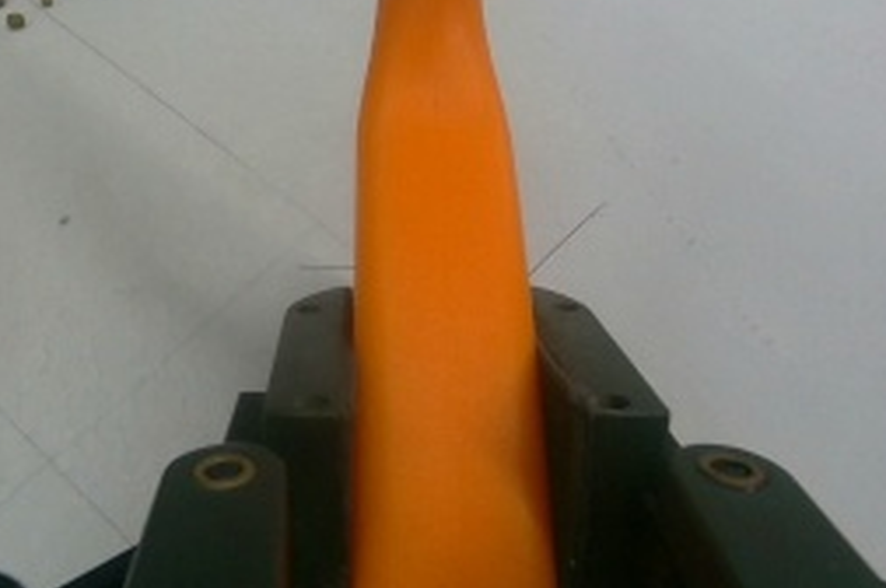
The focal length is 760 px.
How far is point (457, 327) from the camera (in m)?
0.093
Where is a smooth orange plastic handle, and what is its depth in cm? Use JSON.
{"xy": [453, 561], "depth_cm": 7.9}
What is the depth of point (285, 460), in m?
0.077
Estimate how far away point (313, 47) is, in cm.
24.5
